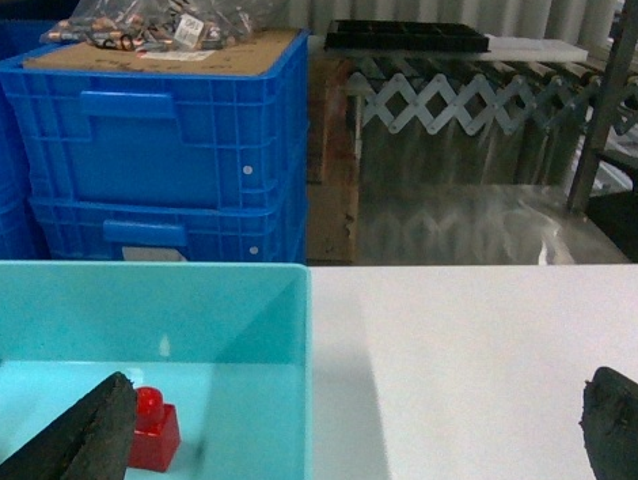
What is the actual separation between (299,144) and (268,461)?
0.529 m

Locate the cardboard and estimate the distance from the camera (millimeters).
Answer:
(163, 56), 752 millimeters

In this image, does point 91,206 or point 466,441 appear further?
point 91,206

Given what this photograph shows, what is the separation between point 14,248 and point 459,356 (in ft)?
1.788

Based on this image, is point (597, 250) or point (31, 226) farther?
point (597, 250)

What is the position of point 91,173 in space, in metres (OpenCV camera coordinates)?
(-0.271, -0.079, 0.649)

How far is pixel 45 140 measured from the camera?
25.00 inches

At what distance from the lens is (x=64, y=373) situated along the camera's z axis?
1.510 feet

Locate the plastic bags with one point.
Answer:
[169,11]

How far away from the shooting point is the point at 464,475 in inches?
15.15

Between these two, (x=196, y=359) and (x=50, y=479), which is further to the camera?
(x=196, y=359)

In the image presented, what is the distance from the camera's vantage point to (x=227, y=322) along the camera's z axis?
455 mm

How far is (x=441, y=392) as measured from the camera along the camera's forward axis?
1.506 feet

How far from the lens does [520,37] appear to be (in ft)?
6.839

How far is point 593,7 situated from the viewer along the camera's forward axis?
2.036 m

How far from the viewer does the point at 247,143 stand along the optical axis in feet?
2.026

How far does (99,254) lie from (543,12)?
1.910 meters

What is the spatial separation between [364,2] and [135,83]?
158.3 centimetres

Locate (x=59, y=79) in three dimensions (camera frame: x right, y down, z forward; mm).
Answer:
(-284, -175, 600)
